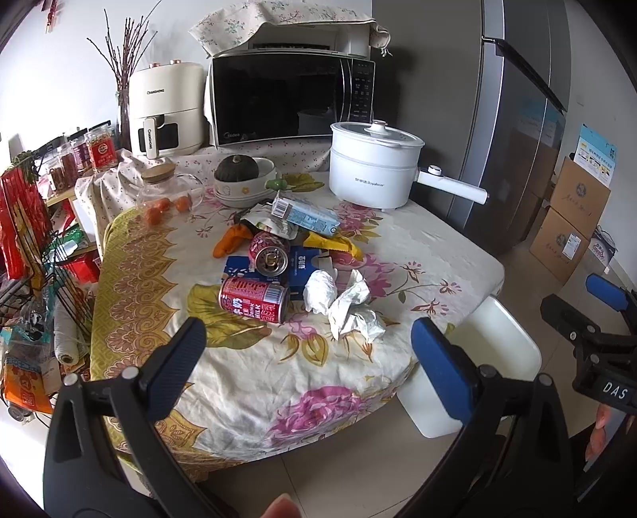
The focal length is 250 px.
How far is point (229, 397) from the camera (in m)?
0.229
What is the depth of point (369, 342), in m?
0.294
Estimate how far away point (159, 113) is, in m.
0.496
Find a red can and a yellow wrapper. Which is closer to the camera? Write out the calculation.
Red can: at (246, 297), depth ≈ 29.5 cm
Yellow wrapper: at (339, 243), depth ≈ 41.1 cm
Compare the depths: 29.5 < 41.1
Answer: red can
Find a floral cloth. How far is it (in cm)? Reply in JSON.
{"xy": [268, 389], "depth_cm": 24.3}
